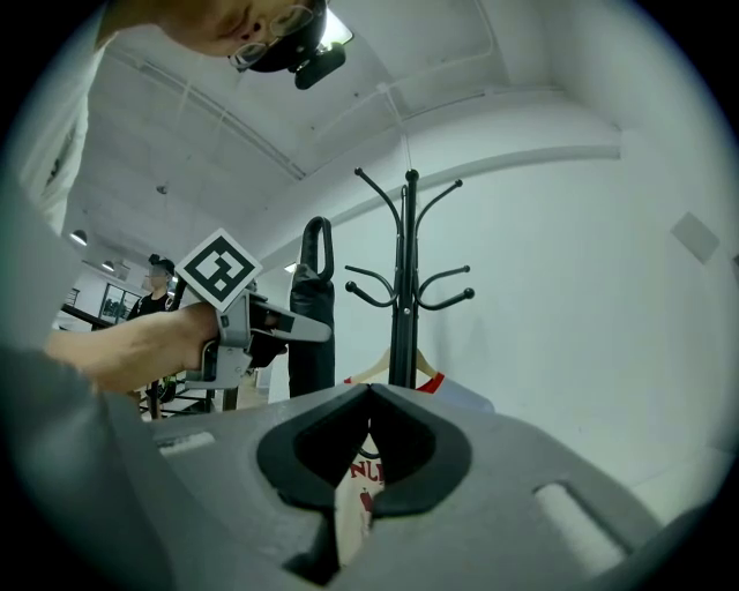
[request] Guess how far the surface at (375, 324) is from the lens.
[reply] 30.7 in.
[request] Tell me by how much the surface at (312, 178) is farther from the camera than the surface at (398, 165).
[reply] 38.8 in.
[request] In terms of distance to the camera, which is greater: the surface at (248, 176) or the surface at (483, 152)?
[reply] The surface at (248, 176).
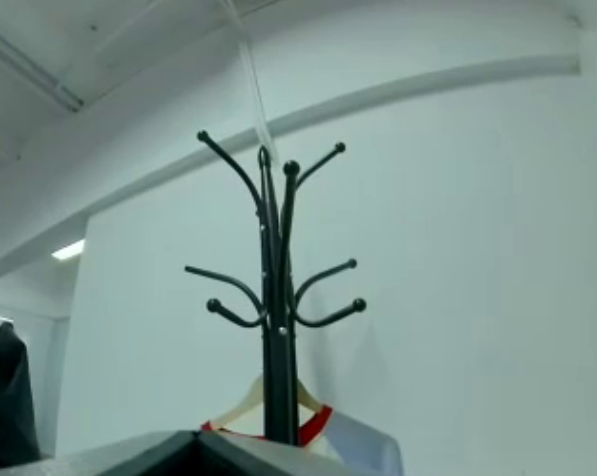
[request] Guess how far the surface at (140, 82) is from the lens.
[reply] 72.9 in.
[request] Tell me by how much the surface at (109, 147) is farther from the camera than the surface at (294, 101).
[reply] 15.9 in.
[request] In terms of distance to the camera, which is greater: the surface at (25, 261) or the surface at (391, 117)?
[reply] The surface at (25, 261).
